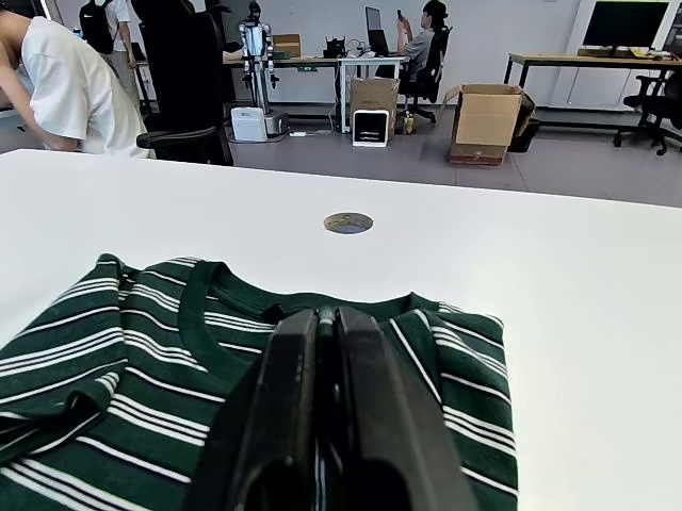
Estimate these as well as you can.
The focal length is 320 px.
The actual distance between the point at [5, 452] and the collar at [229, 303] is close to 5.5 in.
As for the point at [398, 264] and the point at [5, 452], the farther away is the point at [398, 264].
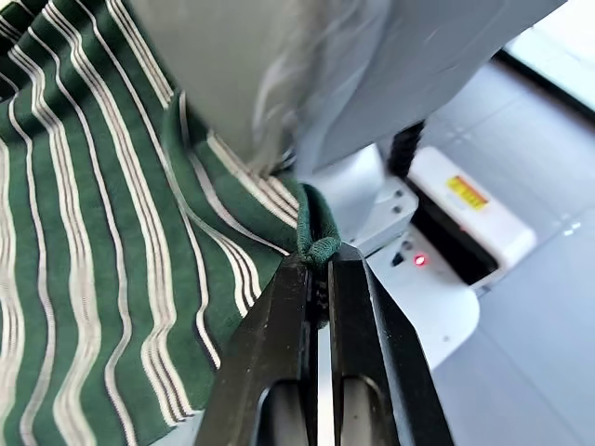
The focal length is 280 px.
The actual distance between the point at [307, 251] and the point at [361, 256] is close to 0.6 in.
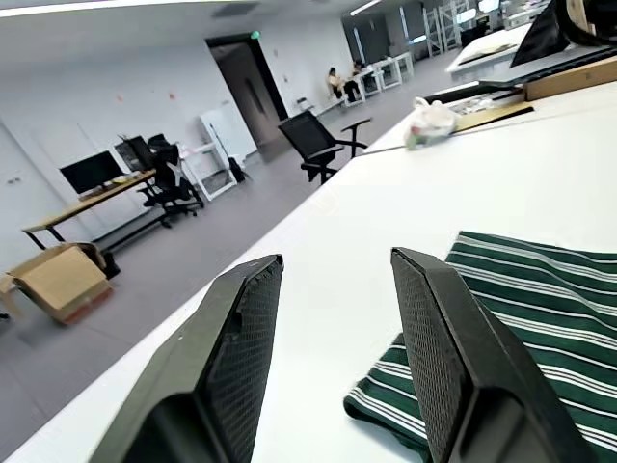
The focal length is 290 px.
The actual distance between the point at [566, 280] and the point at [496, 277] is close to 2.2 in.
